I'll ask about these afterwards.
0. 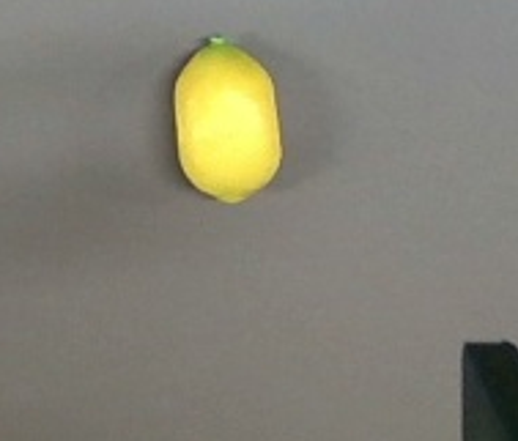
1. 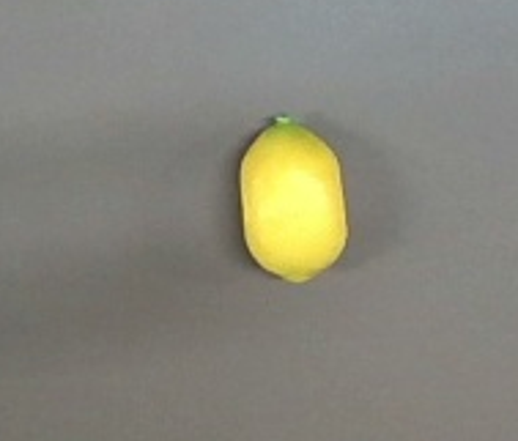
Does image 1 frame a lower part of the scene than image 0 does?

No.

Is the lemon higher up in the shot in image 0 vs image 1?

Yes.

